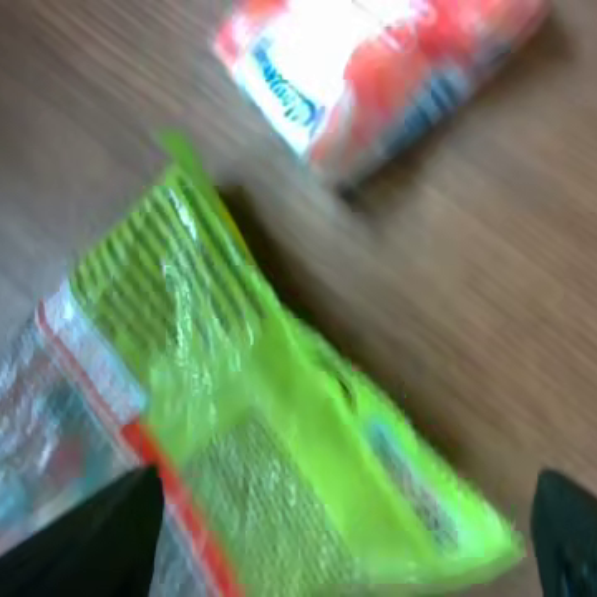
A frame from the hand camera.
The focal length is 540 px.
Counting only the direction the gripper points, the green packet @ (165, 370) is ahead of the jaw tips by 0.06 m.
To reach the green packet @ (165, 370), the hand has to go left.
